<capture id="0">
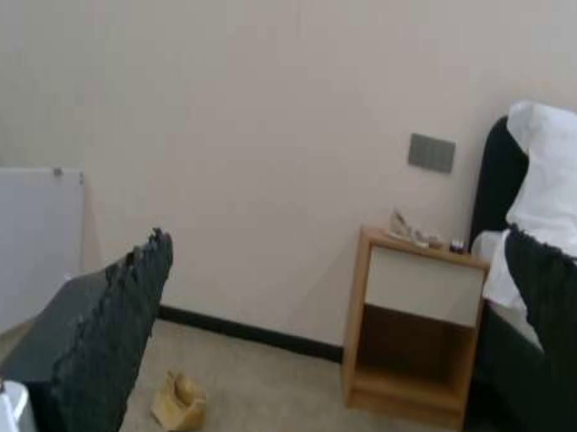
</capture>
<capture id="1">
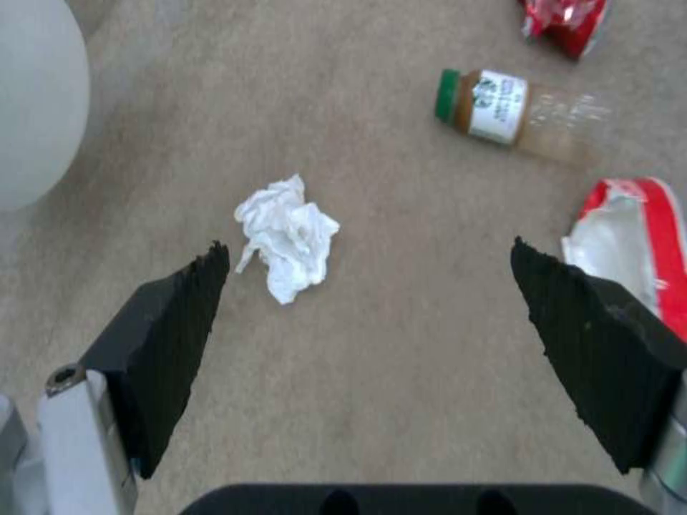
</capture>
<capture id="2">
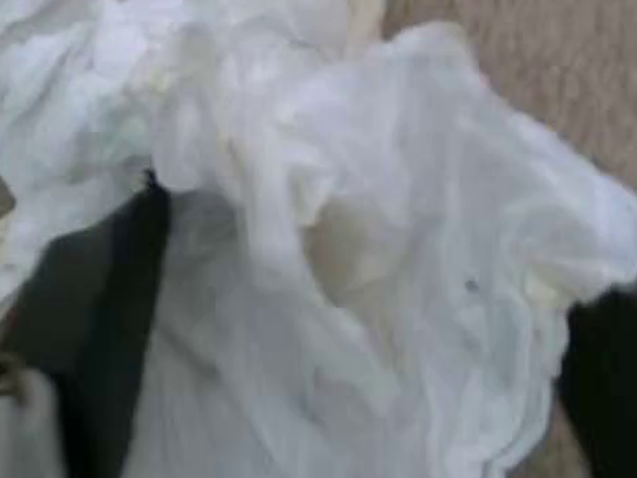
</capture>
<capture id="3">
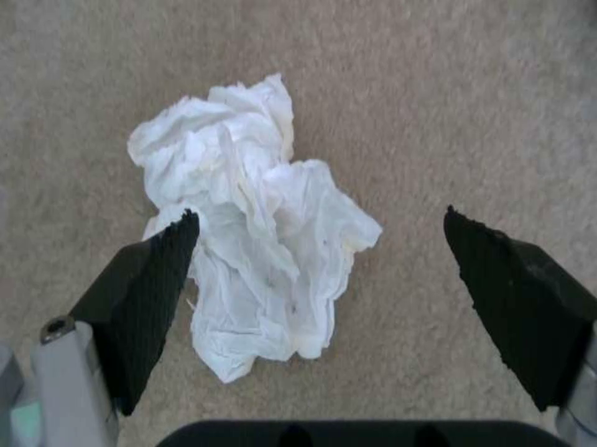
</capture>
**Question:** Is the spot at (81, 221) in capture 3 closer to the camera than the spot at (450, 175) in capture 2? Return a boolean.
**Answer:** false

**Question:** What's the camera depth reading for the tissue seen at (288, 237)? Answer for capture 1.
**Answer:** 1.2 feet

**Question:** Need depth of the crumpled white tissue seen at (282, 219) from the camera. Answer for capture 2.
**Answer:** 0.3 feet

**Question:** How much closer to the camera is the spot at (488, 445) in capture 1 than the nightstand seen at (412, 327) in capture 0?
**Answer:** 3.9 feet

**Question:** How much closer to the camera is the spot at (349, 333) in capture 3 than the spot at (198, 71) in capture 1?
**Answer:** 1.1 feet

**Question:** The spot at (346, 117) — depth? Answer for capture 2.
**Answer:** 0.3 feet

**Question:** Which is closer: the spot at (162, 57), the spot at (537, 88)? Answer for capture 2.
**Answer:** the spot at (162, 57)

